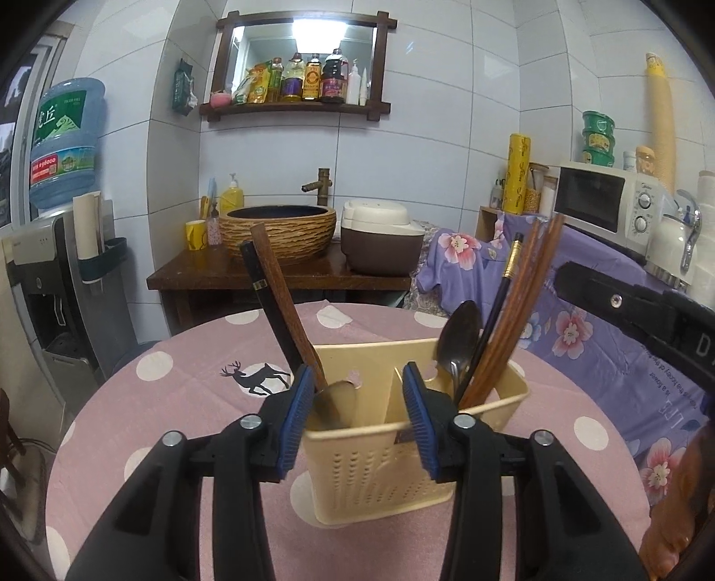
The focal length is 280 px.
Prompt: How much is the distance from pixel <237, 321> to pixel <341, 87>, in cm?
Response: 88.7 cm

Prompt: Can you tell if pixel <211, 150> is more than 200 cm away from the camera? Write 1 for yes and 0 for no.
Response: 0

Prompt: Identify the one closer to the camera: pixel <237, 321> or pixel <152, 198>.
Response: pixel <237, 321>

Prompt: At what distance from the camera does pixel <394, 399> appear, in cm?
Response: 18.9 cm

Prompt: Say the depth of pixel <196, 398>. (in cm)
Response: 29.4 cm

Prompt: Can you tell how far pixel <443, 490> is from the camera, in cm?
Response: 19.0 cm

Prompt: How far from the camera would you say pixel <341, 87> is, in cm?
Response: 78.3 cm

